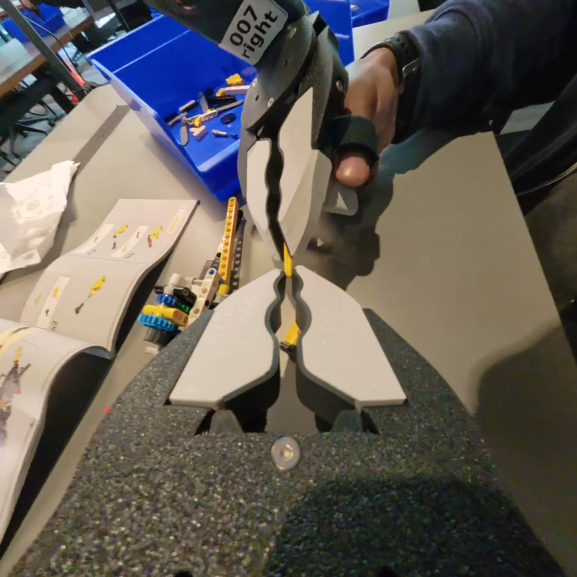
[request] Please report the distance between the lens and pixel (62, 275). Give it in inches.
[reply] 9.9 inches.
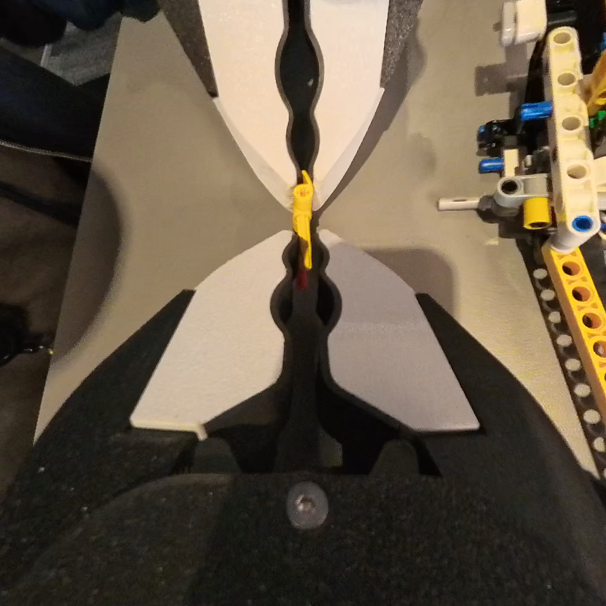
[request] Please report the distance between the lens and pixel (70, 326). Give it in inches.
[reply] 7.8 inches.
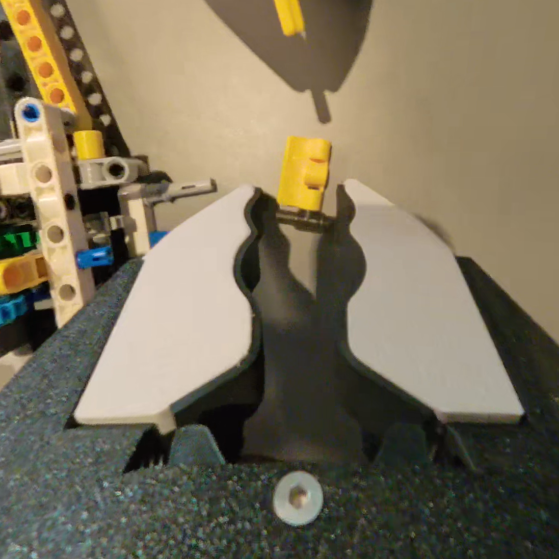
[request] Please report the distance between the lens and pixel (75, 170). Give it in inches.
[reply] 4.7 inches.
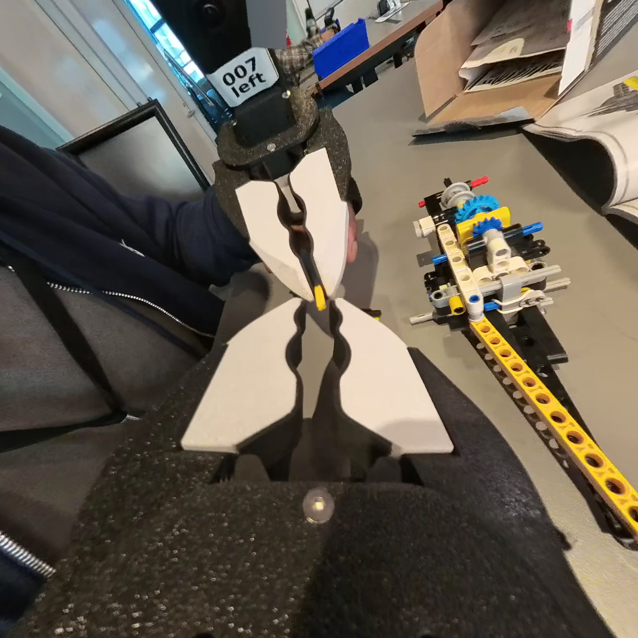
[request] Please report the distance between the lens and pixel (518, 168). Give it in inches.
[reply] 9.1 inches.
